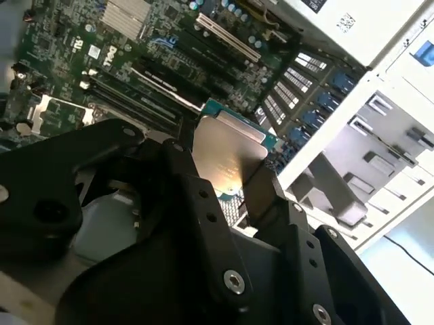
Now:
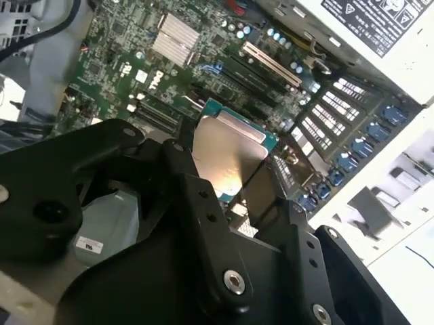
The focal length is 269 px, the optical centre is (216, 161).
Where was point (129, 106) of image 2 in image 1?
[81, 83]
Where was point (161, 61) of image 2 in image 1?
[113, 36]
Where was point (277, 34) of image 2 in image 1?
[232, 5]
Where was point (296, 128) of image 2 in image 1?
[260, 108]
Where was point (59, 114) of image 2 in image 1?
[11, 93]
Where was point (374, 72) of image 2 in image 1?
[319, 35]
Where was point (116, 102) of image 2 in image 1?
[70, 80]
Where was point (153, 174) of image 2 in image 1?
on the gripper
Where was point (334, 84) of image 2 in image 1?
[295, 59]
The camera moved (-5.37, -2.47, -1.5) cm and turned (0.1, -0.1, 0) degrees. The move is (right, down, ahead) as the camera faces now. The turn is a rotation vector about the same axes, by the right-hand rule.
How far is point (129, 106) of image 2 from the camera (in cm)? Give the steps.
Match in image 1: (81, 83)
Lens distortion: small
Corrected for the turn = (81, 83) rotated by (-0.1, 0.1, 0) degrees = (82, 84)
Parallax in x = 82 - 129 = -47 px
Pixels from centre = 82 - 216 = -134 px
Depth = (focal length * move right - pixels from centre * move ahead) / parallax = (269 * (-5.37) - (-134) * (-1.5)) / (-47) = (-1444.53 - 201) / (-47) = -1645.53 / (-47) = 35.0 cm
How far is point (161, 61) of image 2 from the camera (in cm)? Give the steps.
Match in image 1: (113, 36)
Lens distortion: small
Corrected for the turn = (113, 36) rotated by (-0.1, 0.1, 0) degrees = (114, 37)
Parallax in x = 114 - 161 = -47 px
Pixels from centre = 114 - 216 = -102 px
Depth = (focal length * move right - pixels from centre * move ahead) / parallax = (269 * (-5.37) - (-102) * (-1.5)) / (-47) = (-1444.53 - 153) / (-47) = -1597.53 / (-47) = 34.0 cm
